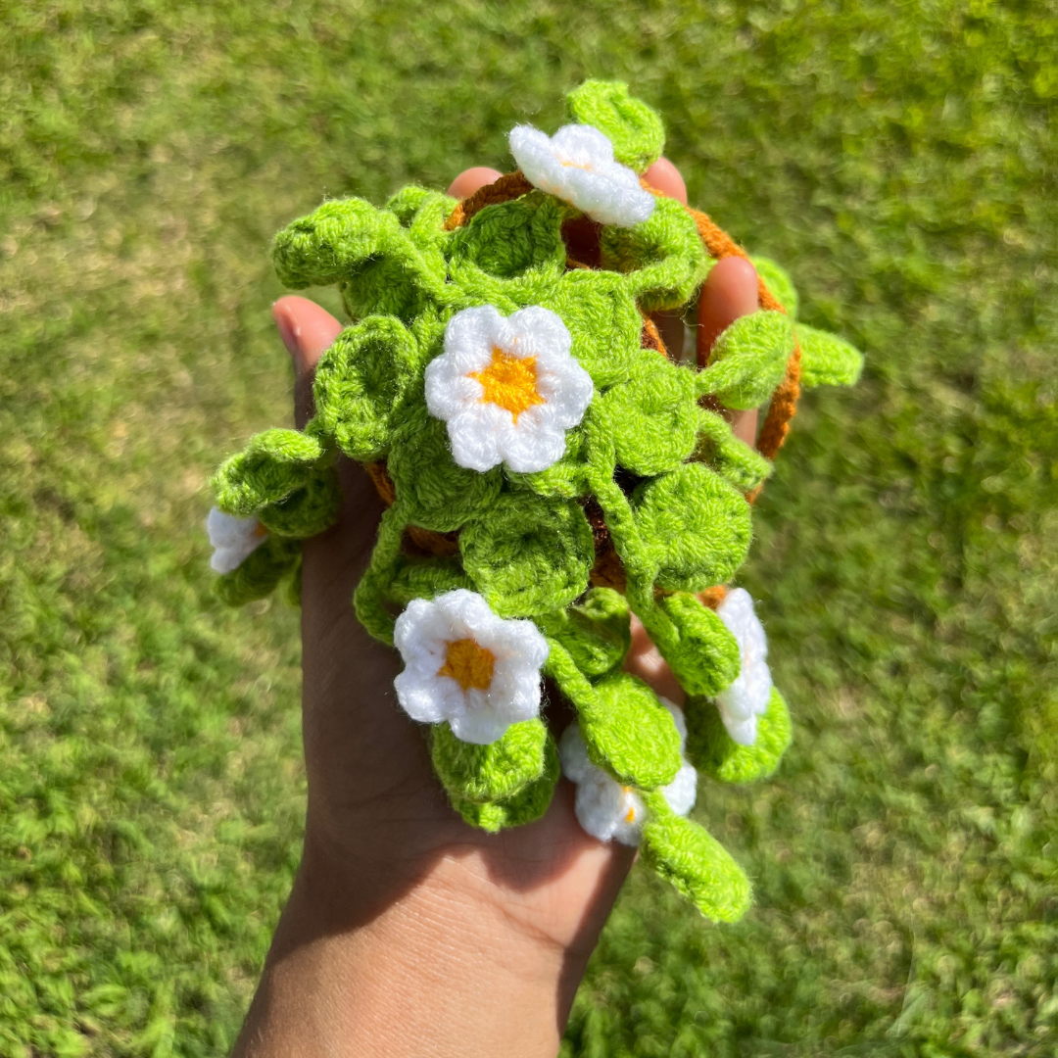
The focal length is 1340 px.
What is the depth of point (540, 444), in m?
0.258
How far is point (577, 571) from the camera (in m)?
0.266
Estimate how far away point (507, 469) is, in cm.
26.0
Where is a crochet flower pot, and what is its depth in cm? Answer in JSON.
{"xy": [546, 481], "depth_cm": 26.0}
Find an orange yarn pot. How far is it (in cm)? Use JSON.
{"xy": [649, 339], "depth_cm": 29.0}
